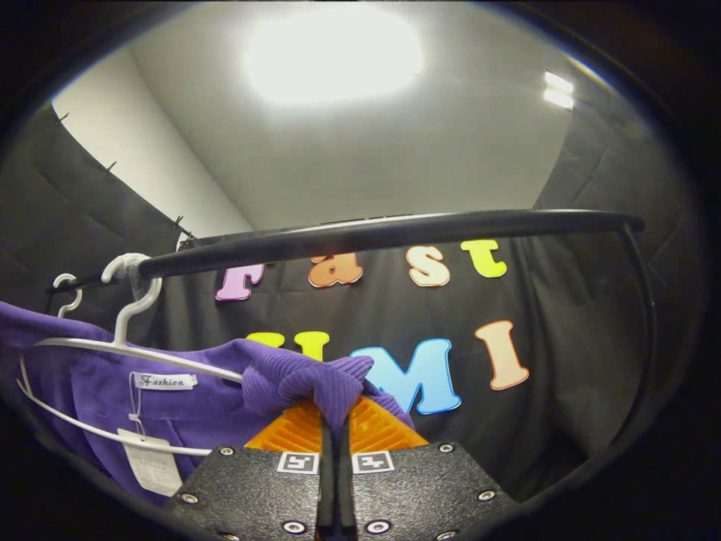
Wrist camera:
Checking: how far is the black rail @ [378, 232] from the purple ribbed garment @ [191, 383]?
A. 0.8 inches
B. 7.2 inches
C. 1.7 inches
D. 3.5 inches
B. 7.2 inches

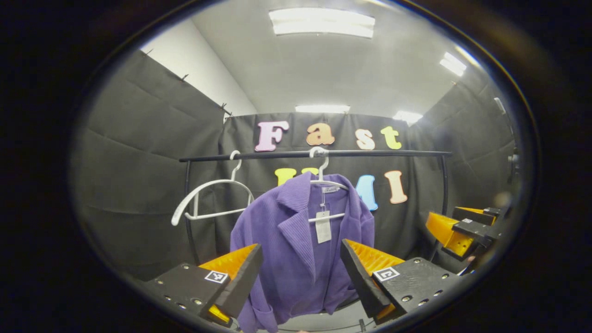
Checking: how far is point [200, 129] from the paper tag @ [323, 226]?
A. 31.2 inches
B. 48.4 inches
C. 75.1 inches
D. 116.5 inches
B. 48.4 inches

